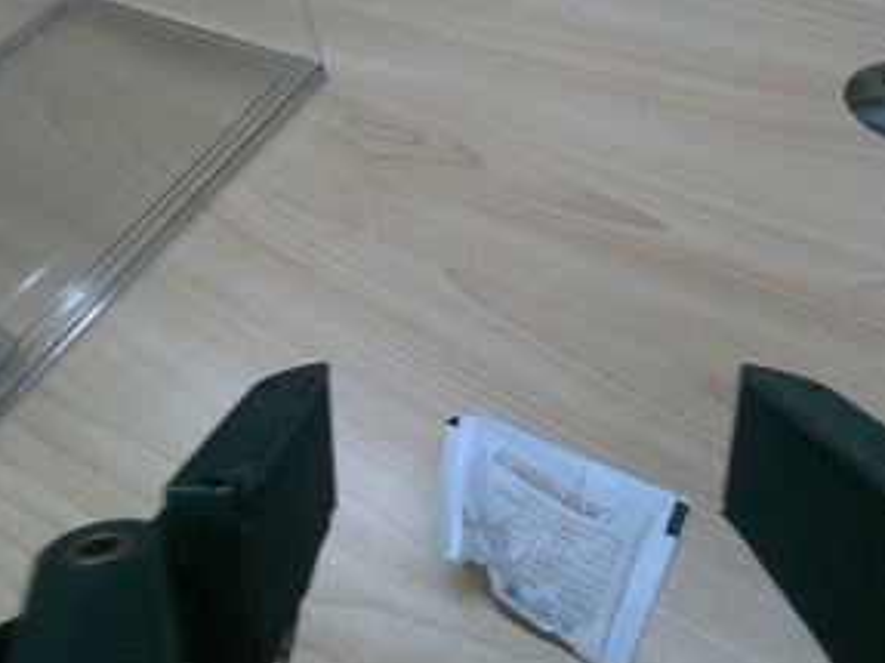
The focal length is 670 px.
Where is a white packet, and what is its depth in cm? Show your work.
Pixel: (568, 528)
Edge pixels: (439, 501), (655, 590)
Size in the image = √((655 − 439)² + (590 − 501)²) = 234 px
Real size ≈ 5.9 cm
Depth = focal length × real size / size in the image = 670 × 5.9 / 234 = 16.9 cm
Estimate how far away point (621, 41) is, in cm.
28.5
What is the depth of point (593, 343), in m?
0.209
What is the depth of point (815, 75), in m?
0.267
